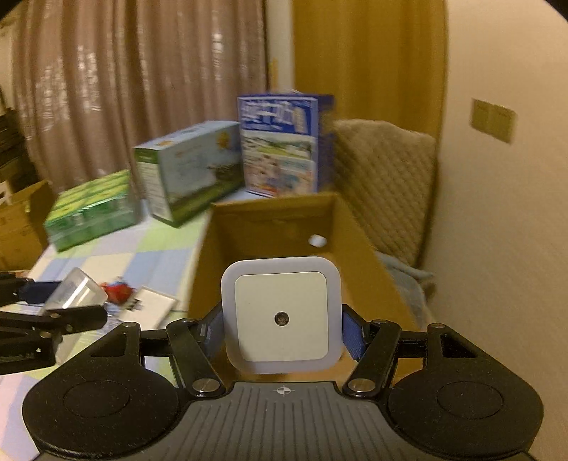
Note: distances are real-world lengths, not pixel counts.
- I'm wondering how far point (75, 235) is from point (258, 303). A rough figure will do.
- Approximately 68 cm
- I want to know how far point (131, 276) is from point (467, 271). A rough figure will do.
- Approximately 92 cm
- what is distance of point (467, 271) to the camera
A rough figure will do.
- Approximately 70 cm
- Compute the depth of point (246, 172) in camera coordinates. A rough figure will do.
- Approximately 71 cm
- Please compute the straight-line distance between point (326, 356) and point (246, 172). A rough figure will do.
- Approximately 66 cm
